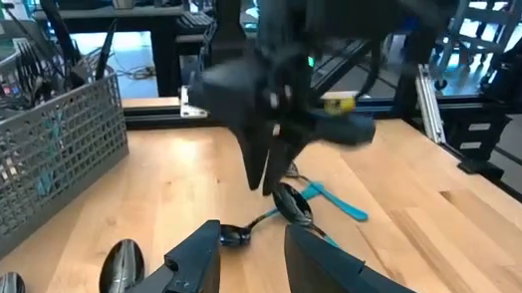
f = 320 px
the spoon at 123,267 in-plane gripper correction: 108 mm left and 116 mm down
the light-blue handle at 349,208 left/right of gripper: Right
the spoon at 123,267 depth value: 291 mm
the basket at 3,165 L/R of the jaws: Left
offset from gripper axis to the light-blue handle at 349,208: 136 mm right and 112 mm down
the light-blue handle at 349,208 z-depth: 400 mm
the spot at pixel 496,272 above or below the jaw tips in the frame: Below
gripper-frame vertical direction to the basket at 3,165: Down
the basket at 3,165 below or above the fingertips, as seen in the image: Above
